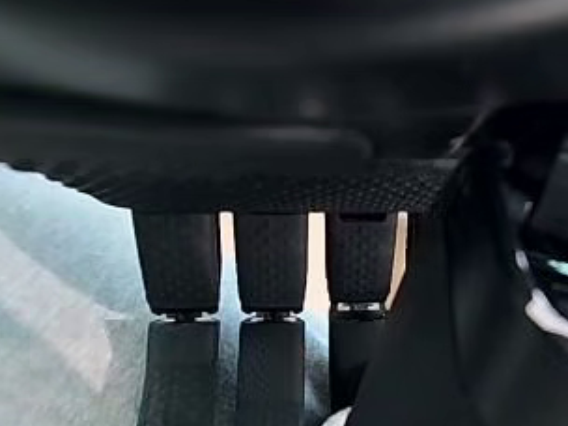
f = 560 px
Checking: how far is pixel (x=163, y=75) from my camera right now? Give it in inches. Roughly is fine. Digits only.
2
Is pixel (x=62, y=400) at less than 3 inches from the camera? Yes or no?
no
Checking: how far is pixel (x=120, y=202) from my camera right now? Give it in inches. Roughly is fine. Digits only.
4
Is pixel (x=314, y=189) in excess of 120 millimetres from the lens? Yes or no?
no
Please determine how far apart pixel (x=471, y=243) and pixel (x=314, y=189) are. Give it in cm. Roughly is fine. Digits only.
3
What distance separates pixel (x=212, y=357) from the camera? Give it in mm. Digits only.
124
